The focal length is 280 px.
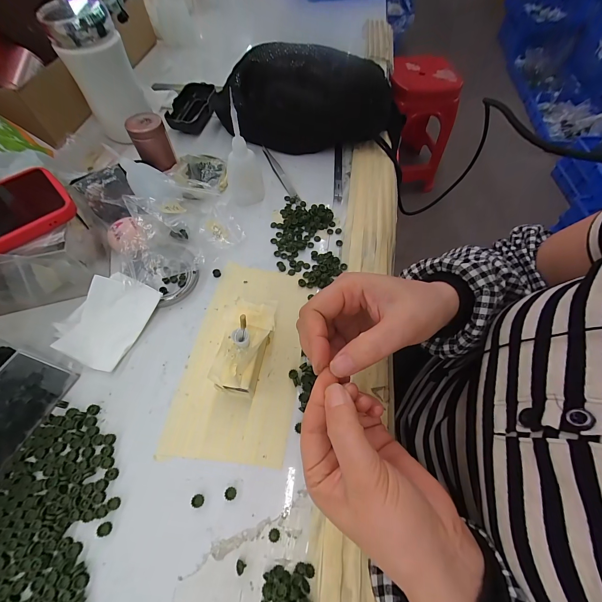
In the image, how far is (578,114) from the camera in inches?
67.66

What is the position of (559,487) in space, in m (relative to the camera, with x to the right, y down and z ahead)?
(0.141, 0.102, 0.155)

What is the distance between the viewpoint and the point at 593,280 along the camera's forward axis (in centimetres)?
18.9

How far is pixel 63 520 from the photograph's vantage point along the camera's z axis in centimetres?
21.1

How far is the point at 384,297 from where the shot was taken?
7.85 inches

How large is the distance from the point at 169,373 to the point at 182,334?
0.129 feet

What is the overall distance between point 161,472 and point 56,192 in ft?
0.864

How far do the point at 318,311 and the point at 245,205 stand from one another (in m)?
0.240

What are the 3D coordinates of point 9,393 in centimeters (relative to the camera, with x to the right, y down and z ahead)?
(-24.1, 7.6, 23.4)

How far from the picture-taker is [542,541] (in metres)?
0.151

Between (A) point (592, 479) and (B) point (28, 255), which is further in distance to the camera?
(B) point (28, 255)

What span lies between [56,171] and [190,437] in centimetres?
36.8

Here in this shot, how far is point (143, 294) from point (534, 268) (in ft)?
1.344

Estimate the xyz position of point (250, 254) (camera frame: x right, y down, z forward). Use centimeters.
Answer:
(-6.0, -5.4, 33.3)

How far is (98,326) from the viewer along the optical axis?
27.6 centimetres

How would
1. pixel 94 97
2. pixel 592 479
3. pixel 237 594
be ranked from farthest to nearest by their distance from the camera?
pixel 94 97 > pixel 237 594 > pixel 592 479

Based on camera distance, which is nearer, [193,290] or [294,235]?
[193,290]

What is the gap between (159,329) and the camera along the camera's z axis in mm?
290

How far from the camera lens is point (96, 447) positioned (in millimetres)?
235

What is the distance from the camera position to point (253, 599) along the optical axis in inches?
7.77

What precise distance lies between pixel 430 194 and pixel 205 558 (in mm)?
1731

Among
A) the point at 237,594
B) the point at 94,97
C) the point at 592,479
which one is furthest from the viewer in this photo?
the point at 94,97

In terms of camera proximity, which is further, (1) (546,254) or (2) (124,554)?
(1) (546,254)
